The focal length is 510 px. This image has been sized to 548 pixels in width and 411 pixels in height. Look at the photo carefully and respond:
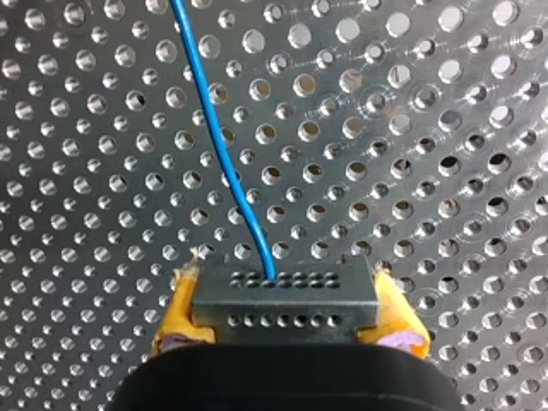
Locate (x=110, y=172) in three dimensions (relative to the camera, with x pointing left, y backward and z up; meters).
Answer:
(0.082, -0.261, 0.017)

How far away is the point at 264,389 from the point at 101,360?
0.252 meters

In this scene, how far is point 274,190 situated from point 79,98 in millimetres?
103

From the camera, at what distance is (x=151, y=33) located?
0.754 ft

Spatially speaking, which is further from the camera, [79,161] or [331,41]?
[79,161]

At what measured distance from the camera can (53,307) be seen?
30.3cm

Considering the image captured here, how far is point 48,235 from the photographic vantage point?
28.4 centimetres

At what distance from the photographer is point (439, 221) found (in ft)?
0.777

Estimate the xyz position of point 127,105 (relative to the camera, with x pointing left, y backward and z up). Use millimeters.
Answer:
(69, -245, 47)

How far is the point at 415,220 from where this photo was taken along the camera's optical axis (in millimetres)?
239

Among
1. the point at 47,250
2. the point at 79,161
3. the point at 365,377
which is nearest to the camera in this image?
the point at 365,377

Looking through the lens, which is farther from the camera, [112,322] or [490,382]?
[112,322]

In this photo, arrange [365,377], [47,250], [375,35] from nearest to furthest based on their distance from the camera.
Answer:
[365,377] < [375,35] < [47,250]

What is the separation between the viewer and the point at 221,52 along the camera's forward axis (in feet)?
0.744

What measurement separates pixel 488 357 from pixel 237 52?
0.636 feet

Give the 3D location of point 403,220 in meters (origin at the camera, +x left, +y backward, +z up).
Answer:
(-0.060, -0.240, -0.007)

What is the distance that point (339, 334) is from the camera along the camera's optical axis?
0.123 meters

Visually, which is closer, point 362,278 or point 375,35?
point 362,278

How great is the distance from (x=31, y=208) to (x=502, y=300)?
246 millimetres

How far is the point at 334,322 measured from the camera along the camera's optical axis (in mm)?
123

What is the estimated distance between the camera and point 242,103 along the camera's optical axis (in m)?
0.234

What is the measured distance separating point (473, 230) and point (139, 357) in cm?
20.1

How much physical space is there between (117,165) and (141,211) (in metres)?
0.026
